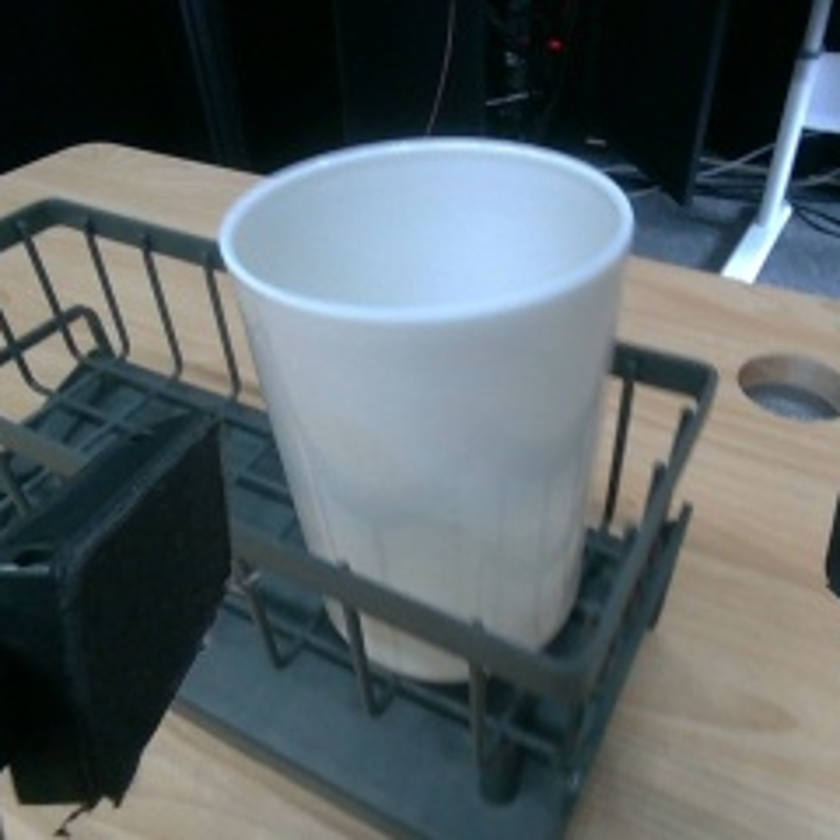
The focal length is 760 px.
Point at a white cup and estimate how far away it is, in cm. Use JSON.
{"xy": [425, 253], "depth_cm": 17.5}
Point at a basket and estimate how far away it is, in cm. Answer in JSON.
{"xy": [64, 313], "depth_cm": 28.2}
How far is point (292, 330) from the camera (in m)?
0.117
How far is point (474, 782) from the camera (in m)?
0.189
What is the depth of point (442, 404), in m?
0.120
